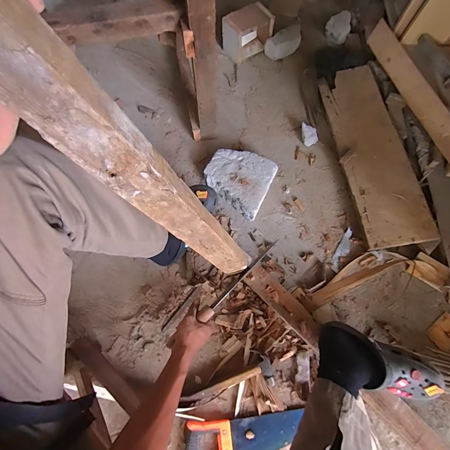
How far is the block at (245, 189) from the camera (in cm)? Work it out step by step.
Edges: (206, 165), (266, 194)
Actual size: about 21.0 cm
Size in the image = sqrt((266 - 206)^2 + (194 - 165)^2) = 67 px
Focal length: about 260 px
Depth = focal length * actual size / size in the image = 260 * 21.0 / 67 = 81.5 cm
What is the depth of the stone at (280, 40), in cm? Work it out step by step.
Edges: (264, 53), (301, 34)
Actual size: about 15.9 cm
Size in the image = sqrt((301 - 264)^2 + (53 - 34)^2) = 42 px
Depth = focal length * actual size / size in the image = 260 * 15.9 / 42 = 98.4 cm
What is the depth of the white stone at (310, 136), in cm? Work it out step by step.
Edges: (303, 122), (309, 147)
Actual size: about 8.7 cm
Size in the image = sqrt((309 - 303)^2 + (147 - 122)^2) = 26 px
Depth = focal length * actual size / size in the image = 260 * 8.7 / 26 = 87.0 cm
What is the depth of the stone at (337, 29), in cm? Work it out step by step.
Edges: (341, 11), (341, 44)
Actual size: about 13.2 cm
Size in the image = 44 - 11 = 33 px
Depth = focal length * actual size / size in the image = 260 * 13.2 / 33 = 104.0 cm
